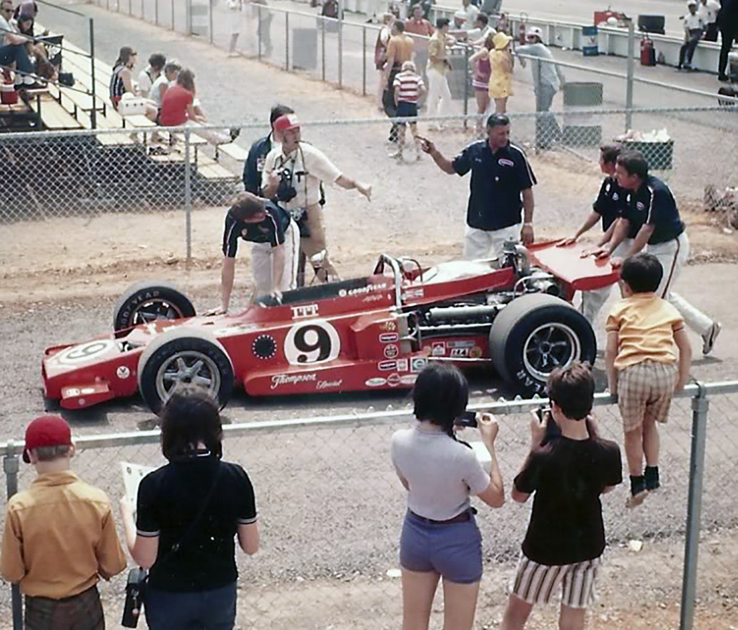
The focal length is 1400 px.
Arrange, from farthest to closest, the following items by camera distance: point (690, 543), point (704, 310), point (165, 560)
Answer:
point (704, 310) > point (690, 543) > point (165, 560)

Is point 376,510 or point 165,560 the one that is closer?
point 165,560

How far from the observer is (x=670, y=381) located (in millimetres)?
6906

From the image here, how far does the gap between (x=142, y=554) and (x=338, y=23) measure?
76.0 feet

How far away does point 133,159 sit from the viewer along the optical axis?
17859 mm

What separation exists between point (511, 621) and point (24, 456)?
2.19 metres

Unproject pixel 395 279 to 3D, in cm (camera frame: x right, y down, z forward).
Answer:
(20, -26, 1024)

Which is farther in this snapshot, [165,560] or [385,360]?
[385,360]

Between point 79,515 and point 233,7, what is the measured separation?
28.7 m

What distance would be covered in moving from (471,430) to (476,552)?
3155 mm

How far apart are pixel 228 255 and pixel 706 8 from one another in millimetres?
23677

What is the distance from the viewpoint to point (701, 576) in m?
7.35

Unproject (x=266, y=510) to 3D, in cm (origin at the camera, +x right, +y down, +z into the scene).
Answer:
(-58, 111, 794)

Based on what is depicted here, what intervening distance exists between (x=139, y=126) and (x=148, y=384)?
32.0ft

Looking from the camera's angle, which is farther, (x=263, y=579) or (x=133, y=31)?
(x=133, y=31)

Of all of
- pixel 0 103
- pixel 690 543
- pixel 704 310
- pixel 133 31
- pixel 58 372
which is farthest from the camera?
pixel 133 31

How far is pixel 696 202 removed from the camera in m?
17.5

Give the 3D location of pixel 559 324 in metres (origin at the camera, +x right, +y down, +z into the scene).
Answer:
(1.36, 0.07, 10.01)

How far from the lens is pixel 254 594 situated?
7059 mm

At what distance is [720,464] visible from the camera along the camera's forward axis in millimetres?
8758

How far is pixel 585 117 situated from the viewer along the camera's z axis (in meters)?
20.8

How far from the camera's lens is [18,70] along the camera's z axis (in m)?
19.5

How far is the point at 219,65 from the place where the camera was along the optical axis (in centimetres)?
3139
